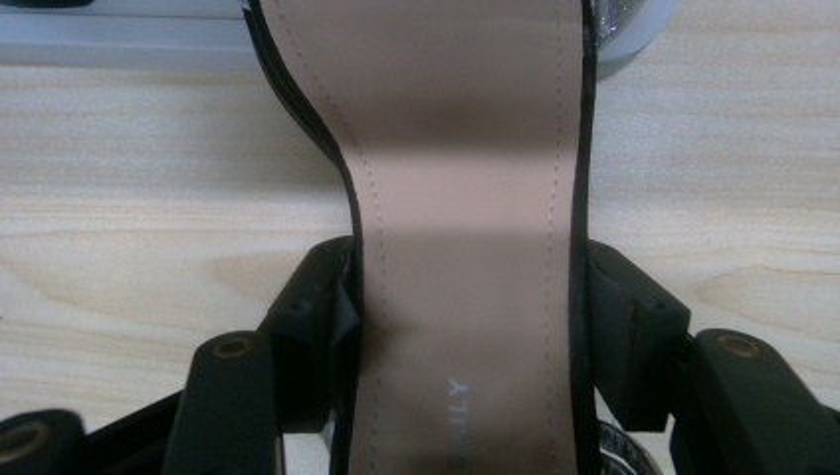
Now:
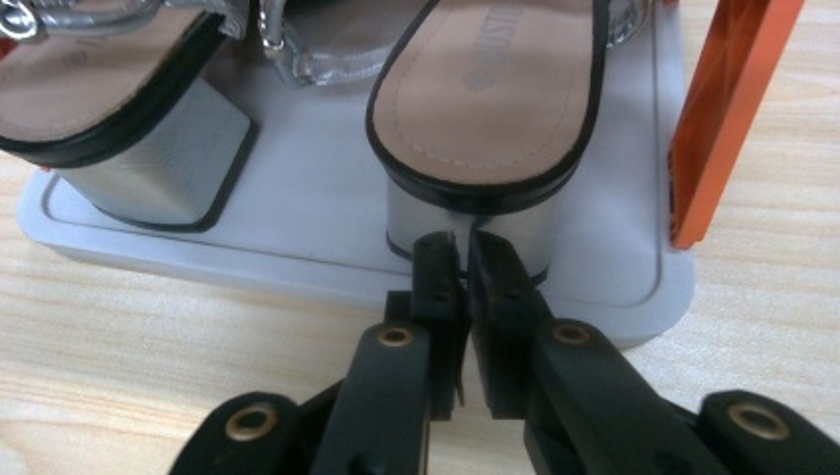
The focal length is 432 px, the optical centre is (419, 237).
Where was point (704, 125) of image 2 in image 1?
out of view
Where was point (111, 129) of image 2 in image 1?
out of view
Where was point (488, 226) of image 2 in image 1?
out of view
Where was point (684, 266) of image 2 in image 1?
out of view
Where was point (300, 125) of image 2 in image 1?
out of view
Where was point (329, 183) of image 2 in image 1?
out of view
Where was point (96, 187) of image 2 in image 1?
out of view
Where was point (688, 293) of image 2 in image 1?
[666, 0]
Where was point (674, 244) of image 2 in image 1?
out of view
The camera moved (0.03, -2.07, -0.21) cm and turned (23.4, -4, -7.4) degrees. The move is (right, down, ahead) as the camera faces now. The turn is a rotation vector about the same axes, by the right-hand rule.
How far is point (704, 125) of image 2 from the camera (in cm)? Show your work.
Same point in image 1: out of view, so can't triangulate
Depth ≈ 11.9 cm
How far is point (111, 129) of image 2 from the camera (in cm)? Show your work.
Same point in image 1: out of view, so can't triangulate
Depth ≈ 11.5 cm
